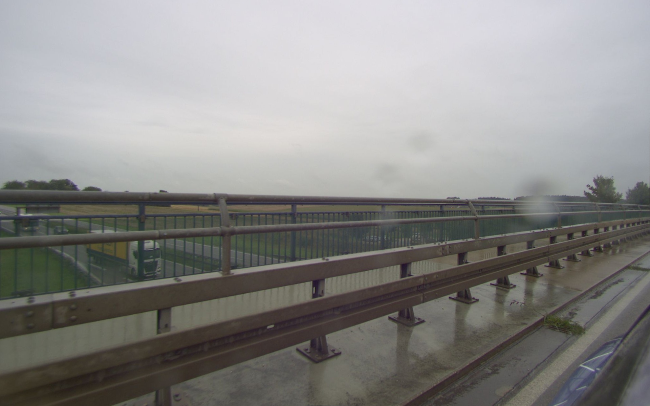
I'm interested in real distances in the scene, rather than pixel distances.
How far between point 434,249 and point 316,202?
410 centimetres

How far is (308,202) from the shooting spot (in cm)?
615

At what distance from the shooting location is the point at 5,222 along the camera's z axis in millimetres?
3620

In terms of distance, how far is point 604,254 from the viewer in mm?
8783

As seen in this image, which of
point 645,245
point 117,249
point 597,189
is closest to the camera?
point 117,249

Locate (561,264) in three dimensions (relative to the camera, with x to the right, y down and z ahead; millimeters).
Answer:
(5119, 1343, 7152)

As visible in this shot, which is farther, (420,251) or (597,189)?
(597,189)

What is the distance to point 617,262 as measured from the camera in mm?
7856

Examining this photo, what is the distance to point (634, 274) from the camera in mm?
6873

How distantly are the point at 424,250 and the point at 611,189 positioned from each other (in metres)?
52.9

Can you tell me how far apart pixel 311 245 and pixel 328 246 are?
40cm

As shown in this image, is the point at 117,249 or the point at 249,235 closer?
the point at 117,249

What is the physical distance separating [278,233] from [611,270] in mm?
6842

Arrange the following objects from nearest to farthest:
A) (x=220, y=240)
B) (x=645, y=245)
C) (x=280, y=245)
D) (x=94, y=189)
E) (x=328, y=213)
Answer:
(x=94, y=189) < (x=220, y=240) < (x=280, y=245) < (x=328, y=213) < (x=645, y=245)

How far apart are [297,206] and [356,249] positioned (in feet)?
5.54

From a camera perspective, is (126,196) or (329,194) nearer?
(126,196)

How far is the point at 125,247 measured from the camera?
4320mm

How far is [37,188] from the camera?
1.92 m

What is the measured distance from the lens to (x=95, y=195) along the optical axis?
207 centimetres

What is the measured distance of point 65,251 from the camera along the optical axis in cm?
393

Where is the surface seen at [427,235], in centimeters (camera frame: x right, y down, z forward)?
(274, 90, 859)

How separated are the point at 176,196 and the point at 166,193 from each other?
0.26 feet

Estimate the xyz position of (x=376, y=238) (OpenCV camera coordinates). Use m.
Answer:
(1.23, 0.82, 7.36)
